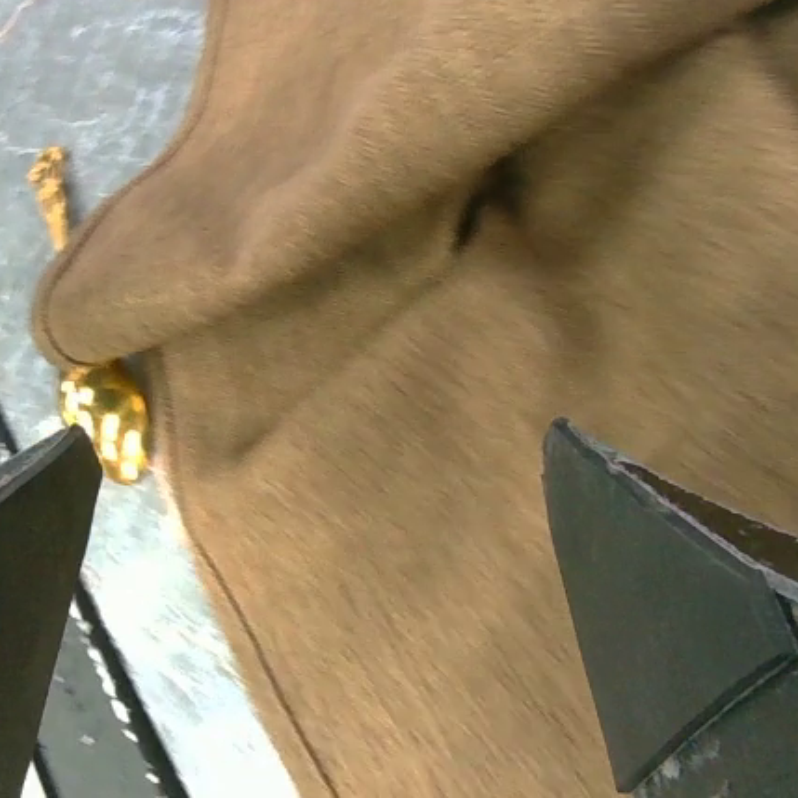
[request] Left or right of the claw is the cloth at <650, 170>? Answer in JSON.
[reply] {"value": "right"}
[request] How far ahead along the tool axis is the gold spoon at <101, 402> from the TCP in cm? Answer in JSON.
[reply] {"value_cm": 8.1}
[request] Verify: TCP axis passes within 5 cm of the gold spoon at <101, 402>. Answer in JSON.
[reply] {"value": false}
[request] Give the depth of the cloth at <650, 170> relative to the camera. I need it in cm. Answer in JSON.
[reply] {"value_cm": 16.5}
